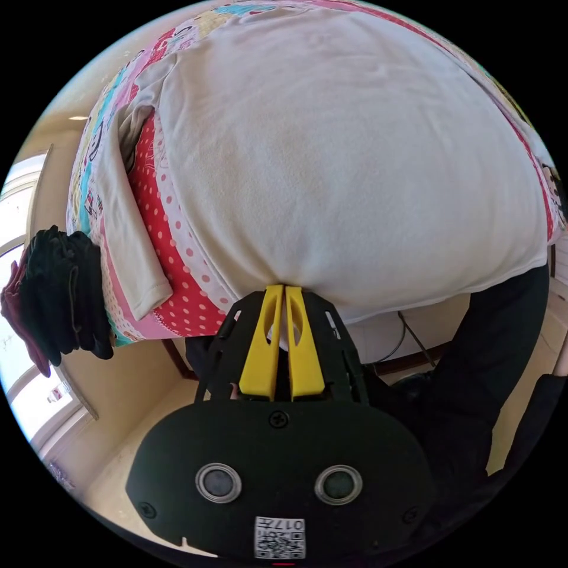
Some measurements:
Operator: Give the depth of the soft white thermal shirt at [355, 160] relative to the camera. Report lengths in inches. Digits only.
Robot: 3.3
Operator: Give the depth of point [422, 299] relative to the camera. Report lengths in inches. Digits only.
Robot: 5.0
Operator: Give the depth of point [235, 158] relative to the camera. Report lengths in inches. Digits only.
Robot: 3.8
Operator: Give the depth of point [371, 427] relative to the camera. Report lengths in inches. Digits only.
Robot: 1.6
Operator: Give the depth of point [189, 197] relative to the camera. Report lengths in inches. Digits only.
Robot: 4.4
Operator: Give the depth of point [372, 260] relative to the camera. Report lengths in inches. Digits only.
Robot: 4.3
